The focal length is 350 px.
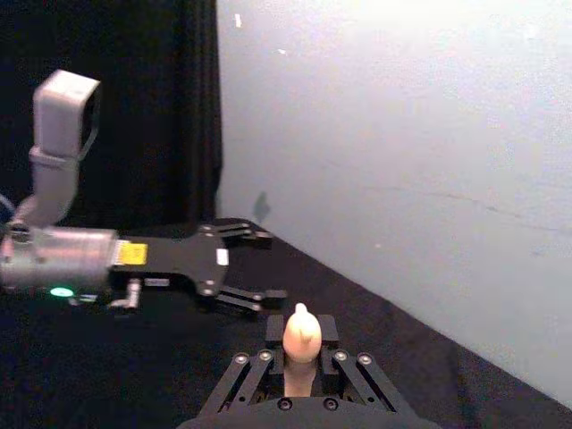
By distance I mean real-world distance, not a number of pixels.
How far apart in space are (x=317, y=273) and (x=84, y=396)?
1.223ft

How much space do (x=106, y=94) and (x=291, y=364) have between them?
849 millimetres

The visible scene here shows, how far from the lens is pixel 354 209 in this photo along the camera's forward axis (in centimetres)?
57.1

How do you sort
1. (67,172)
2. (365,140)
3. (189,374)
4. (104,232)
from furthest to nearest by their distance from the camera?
(365,140)
(189,374)
(104,232)
(67,172)

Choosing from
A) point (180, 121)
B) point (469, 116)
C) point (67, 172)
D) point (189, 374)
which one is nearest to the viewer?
point (67, 172)

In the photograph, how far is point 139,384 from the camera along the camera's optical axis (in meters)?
0.345

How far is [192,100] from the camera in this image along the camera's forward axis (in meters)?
0.872

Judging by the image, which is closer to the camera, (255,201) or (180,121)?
(255,201)

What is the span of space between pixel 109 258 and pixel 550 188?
418 mm

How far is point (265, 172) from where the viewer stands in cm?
77.0

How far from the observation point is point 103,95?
0.801 meters

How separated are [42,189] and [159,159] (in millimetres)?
702

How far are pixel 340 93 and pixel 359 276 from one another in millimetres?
299

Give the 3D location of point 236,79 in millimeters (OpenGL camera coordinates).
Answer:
(-112, 316, -822)

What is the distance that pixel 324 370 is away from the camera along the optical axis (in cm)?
13.1

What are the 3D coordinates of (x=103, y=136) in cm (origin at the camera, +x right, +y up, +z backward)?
(-42.6, 18.4, -82.2)

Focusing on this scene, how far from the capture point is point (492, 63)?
37.5 cm

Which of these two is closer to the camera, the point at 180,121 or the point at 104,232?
the point at 104,232

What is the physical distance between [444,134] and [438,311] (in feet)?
0.760

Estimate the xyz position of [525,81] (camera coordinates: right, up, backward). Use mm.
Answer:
(244, 135, -353)

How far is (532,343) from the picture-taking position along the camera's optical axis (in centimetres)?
38.0

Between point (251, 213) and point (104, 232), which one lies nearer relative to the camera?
point (104, 232)

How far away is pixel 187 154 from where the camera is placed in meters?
0.907
